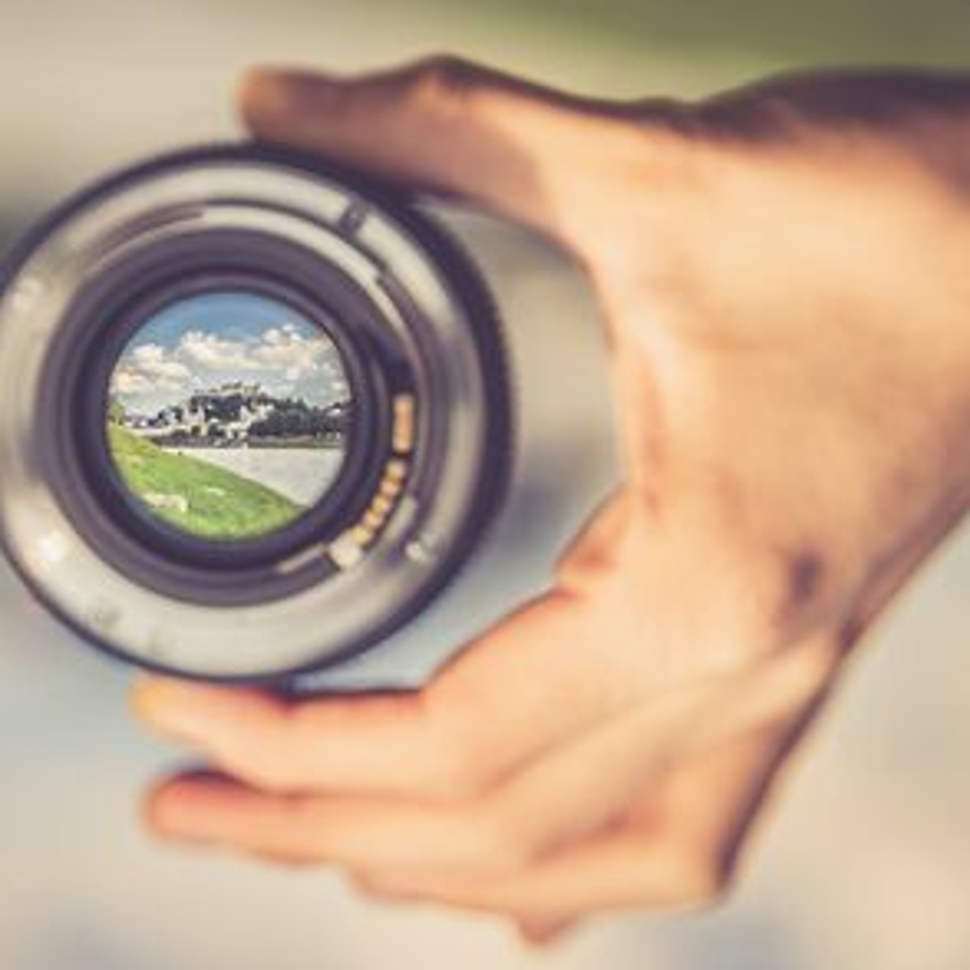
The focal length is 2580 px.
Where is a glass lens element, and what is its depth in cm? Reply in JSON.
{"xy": [229, 417], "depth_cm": 34.2}
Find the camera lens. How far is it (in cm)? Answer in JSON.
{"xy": [239, 410], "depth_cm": 34.2}
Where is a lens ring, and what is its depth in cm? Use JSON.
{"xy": [423, 410], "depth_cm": 34.4}
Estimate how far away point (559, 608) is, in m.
0.345
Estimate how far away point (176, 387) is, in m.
0.343
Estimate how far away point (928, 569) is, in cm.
35.3
